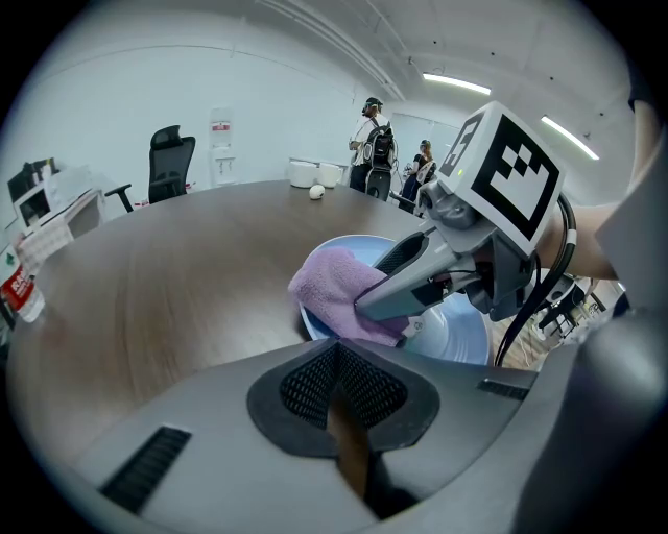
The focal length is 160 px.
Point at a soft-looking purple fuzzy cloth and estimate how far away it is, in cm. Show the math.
Pixel: (332, 278)
Edges: (329, 327), (378, 271)
Apparent size = √((378 - 329)² + (327 - 271)²) = 74 px
Real size ≈ 7.0 cm
Depth = focal length · real size / apparent size = 160 · 7.0 / 74 = 15.1 cm
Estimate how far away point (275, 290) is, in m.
0.183
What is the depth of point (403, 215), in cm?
57.5
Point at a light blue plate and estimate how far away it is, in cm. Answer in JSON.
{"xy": [453, 334], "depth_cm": 16.7}
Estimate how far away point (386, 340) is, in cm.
14.0
